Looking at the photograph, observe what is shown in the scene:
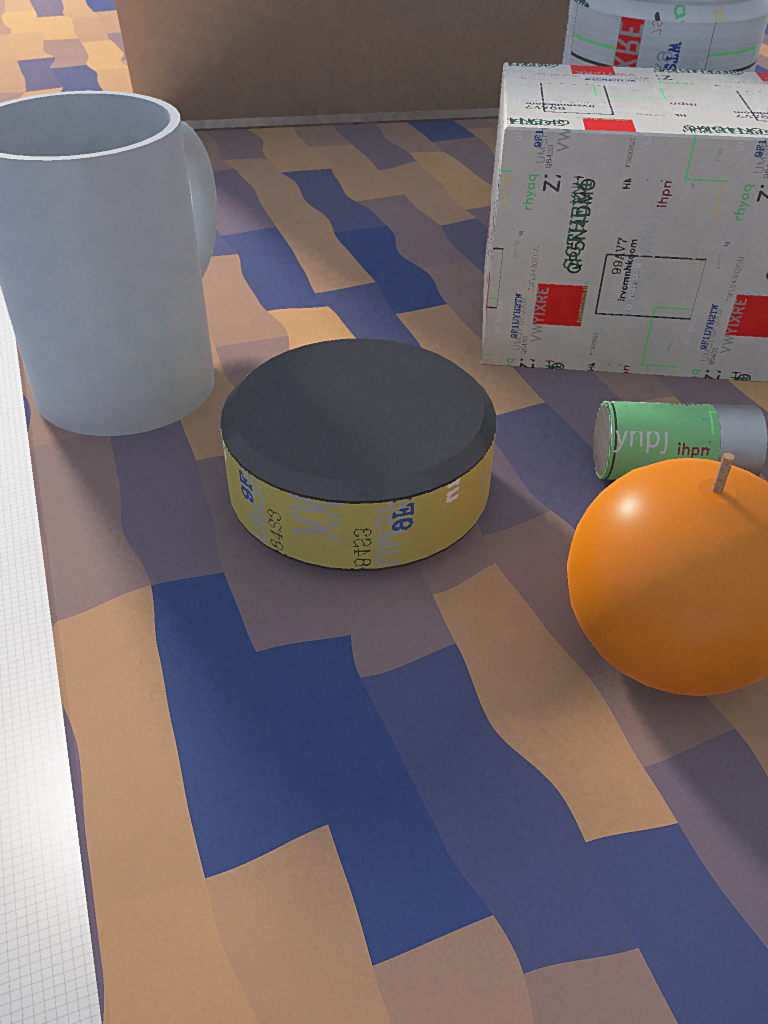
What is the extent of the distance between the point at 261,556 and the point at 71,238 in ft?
0.367

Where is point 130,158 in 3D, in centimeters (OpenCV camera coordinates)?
(-7.5, -10.4, 25.8)

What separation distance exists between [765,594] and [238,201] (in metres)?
0.376

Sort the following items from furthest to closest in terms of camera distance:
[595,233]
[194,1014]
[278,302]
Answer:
[278,302]
[595,233]
[194,1014]

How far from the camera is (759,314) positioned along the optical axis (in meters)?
0.326

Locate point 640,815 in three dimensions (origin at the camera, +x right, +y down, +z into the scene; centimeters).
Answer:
(6.0, 7.0, 20.3)

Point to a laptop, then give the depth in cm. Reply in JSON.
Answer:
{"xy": [333, 58], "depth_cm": 53.3}

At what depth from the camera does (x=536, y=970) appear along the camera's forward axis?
0.177 meters

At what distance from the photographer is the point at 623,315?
0.331m

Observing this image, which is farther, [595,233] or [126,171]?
[595,233]

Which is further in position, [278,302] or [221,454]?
[278,302]

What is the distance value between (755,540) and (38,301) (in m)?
0.224

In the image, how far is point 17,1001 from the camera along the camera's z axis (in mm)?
952

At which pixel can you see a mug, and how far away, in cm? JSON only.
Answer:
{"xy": [107, 258], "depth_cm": 27.1}

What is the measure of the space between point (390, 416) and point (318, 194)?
269 millimetres

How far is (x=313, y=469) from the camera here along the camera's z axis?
243 mm

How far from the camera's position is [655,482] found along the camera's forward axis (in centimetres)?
21.1

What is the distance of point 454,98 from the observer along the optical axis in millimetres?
571

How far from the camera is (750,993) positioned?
17.4 centimetres
